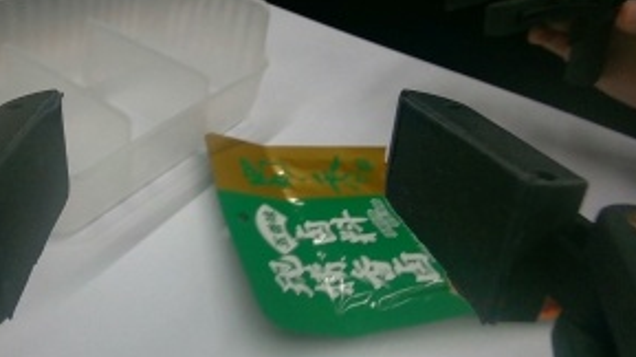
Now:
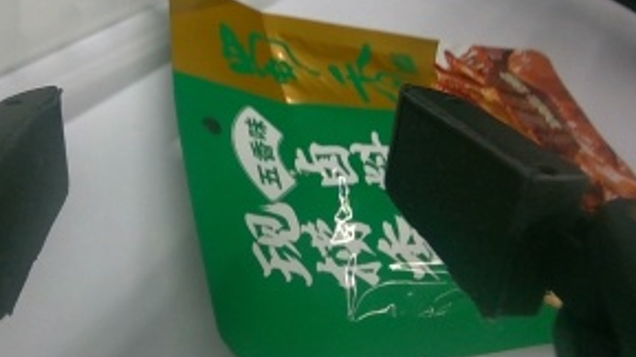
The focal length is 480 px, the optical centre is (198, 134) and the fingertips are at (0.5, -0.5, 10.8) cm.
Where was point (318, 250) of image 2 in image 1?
[315, 279]
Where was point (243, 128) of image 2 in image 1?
[261, 217]
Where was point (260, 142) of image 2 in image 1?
[273, 223]
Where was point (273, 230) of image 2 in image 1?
[287, 269]
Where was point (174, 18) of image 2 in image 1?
[212, 158]
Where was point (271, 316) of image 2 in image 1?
[290, 311]
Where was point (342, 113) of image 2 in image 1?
[323, 202]
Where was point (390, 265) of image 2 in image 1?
[359, 283]
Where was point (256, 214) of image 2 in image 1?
[276, 261]
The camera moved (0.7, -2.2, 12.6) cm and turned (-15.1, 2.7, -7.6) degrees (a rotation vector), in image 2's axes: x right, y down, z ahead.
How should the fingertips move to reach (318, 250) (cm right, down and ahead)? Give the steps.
Same point in image 1: (315, 279)
Lens distortion: small
Corrected for the turn = (315, 279) rotated by (15.1, -2.7, 7.6) degrees = (276, 160)
Parallax in y = 160 − 250 = -90 px
Pixels from centre = 160 − 134 = 26 px
Depth = (focal length × move down − pixels from centre × move ahead) ÷ parallax = (480 × (-2.2) − 26 × 12.6) ÷ (-90) = (-1056 − 327.6) ÷ (-90) = -1383.6 ÷ (-90) = 15.4 cm
Right of the camera = (x − centre x) × depth ÷ focal length = (318 − 198) × 15.4 ÷ 480 = 3.9 cm
Down from the camera = (y − centre y) × depth ÷ focal length = (250 − 134) × 15.4 ÷ 480 = 3.7 cm
Offset = (right, down, depth) − fingertips = (3.9, 3.7, 15.4) − (0.5, -0.5, 10.8) = (3.4, 4.2, 4.6) cm
Between the fingers? no
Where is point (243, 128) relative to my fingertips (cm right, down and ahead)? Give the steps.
Same point in image 1: (261, 217)
Lens distortion: small
Corrected for the turn = (261, 217) rotated by (15.1, -2.7, 7.6) degrees = (234, 96)
Parallax in y = 96 − 128 = -32 px
Pixels from centre = 96 − 134 = -38 px
Depth = (focal length × move down − pixels from centre × move ahead) ÷ parallax = (480 × (-2.2) − (-38) × 12.6) ÷ (-32) = (-1056 − (-478.8)) ÷ (-32) = -577.2 ÷ (-32) = 18.0 cm
Right of the camera = (x − centre x) × depth ÷ focal length = (243 − 198) × 18.0 ÷ 480 = 1.7 cm
Down from the camera = (y − centre y) × depth ÷ focal length = (128 − 134) × 18.0 ÷ 480 = -0.2 cm
Offset = (right, down, depth) − fingertips = (1.7, -0.2, 18.0) − (0.5, -0.5, 10.8) = (1.2, 0.3, 7.2) cm
Between the fingers? no
